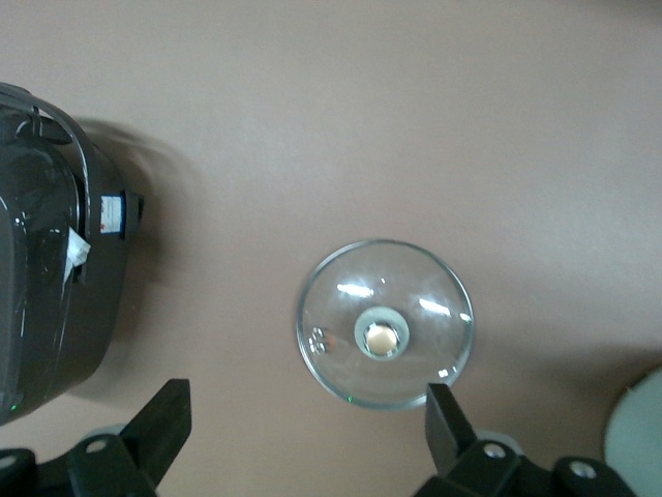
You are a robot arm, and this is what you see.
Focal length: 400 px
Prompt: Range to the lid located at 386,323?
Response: It's about 50.6 cm away.

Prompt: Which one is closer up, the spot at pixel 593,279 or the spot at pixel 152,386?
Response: Should be the spot at pixel 593,279.

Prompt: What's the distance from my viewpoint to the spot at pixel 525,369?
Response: I'd say 54.0 cm.

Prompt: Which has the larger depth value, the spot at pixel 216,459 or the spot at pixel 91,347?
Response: The spot at pixel 216,459, it's more distant.

